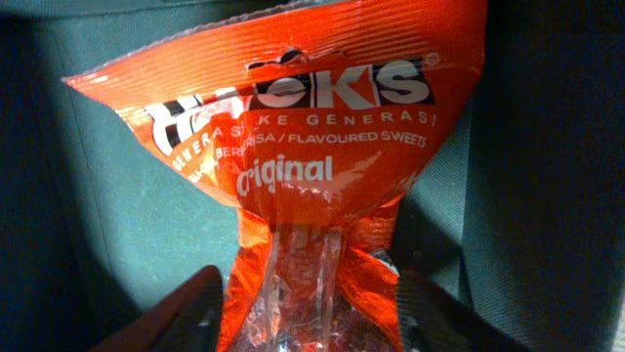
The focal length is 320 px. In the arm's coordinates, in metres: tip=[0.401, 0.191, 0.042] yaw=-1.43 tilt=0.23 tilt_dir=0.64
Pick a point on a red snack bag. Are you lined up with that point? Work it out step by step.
Red snack bag: pixel (294, 103)
Where the gripper would land: (308, 290)
Offset right in the picture: about -0.005 m
Offset up in the picture: about 0.054 m
Picture right, in the arm's axes = (cos(yaw), sin(yaw)) = (cos(-1.43), sin(-1.43)) = (0.140, -0.990)
Picture up, in the arm's axes = (-sin(yaw), cos(yaw)) = (0.990, 0.140)
Move = offset right * picture right + offset up * picture up = -0.005 * (0.140, -0.990) + 0.054 * (0.990, 0.140) = (0.053, 0.013) m
Goal = tip + move = (0.401, 0.191) + (0.053, 0.013) = (0.454, 0.204) m
Distance to move = sqrt(0.053^2 + 0.013^2) = 0.055 m
Lined up (within 0.02 m)? 0.055 >= 0.02, so no
